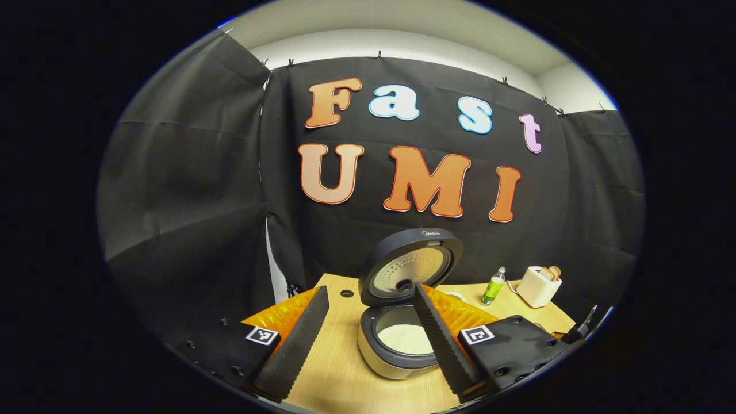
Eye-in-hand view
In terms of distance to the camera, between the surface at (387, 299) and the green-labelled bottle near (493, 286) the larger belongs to the green-labelled bottle near (493, 286).
